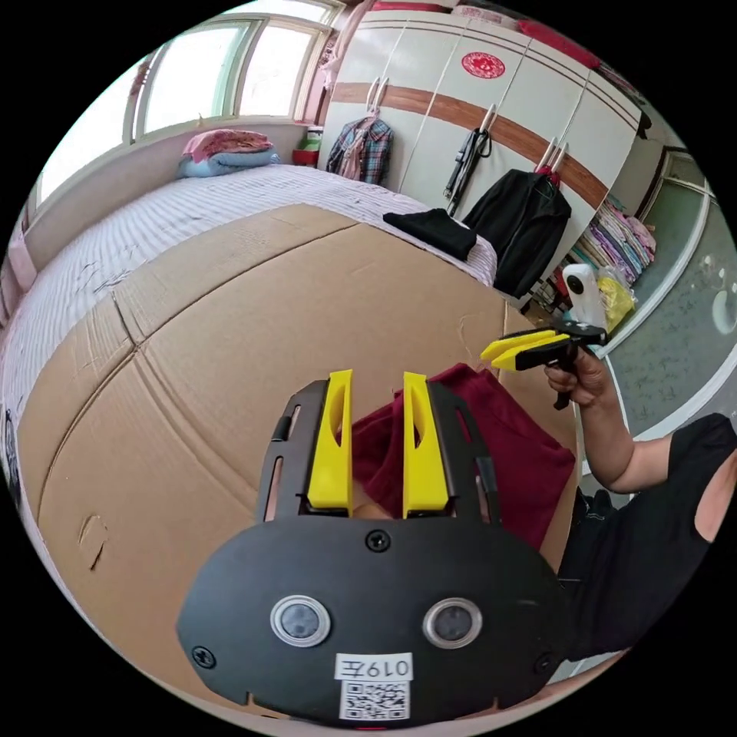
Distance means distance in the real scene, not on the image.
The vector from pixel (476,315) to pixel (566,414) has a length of 15.3 inches.
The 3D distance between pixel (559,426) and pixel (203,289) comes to 36.0 inches.
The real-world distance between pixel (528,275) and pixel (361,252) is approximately 78.6 inches.
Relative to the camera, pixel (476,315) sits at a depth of 21.9 inches.
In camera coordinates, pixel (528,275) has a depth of 65.9 inches.
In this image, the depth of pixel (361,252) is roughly 23.2 inches.
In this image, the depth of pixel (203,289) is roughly 14.7 inches.
